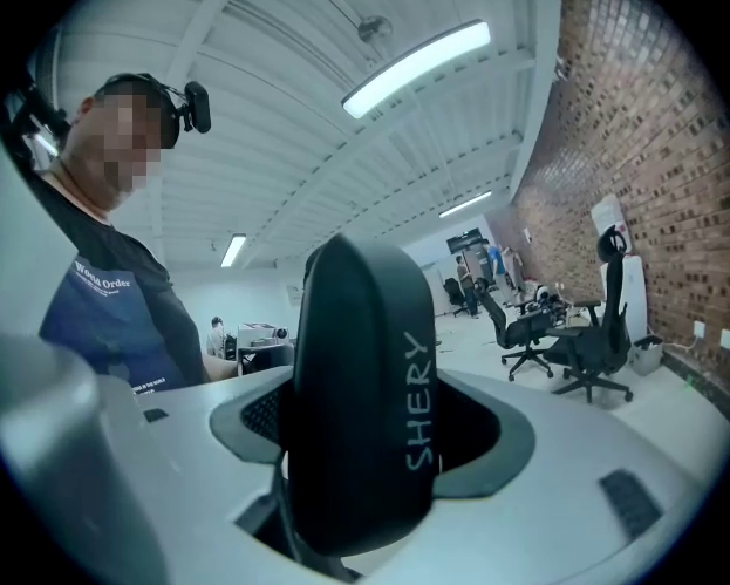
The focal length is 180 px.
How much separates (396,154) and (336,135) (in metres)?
0.905

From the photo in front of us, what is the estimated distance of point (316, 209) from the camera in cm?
282.2

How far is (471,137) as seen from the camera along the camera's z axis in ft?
5.864

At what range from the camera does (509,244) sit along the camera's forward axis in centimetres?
418.3

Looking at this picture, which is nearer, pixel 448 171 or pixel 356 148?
pixel 356 148

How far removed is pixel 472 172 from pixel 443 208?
123.5 centimetres

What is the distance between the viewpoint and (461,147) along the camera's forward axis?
1.979 metres

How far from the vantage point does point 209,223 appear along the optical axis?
2090mm

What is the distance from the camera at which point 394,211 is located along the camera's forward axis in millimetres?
3700

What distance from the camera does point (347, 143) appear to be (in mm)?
1631

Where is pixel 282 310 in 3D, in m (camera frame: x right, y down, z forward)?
(-2.065, 0.452, 4.224)

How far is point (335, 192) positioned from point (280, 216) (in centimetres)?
94.8

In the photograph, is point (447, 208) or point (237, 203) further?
point (447, 208)

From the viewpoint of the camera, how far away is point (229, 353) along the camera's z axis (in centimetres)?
206.1

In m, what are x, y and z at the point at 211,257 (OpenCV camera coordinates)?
(-3.244, -0.715, 3.008)

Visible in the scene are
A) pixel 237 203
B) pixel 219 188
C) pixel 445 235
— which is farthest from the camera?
pixel 445 235

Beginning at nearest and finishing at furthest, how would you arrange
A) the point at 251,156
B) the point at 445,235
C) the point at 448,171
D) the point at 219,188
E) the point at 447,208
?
1. the point at 251,156
2. the point at 219,188
3. the point at 448,171
4. the point at 447,208
5. the point at 445,235

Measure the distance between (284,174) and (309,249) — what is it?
2672 mm

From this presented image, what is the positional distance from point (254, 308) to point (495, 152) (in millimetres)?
5590

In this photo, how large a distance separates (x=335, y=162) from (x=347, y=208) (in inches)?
51.61

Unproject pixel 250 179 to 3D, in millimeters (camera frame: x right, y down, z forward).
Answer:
(-1404, -1359, 1701)

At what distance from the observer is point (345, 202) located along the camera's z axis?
2.868 meters

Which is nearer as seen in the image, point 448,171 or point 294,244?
point 448,171
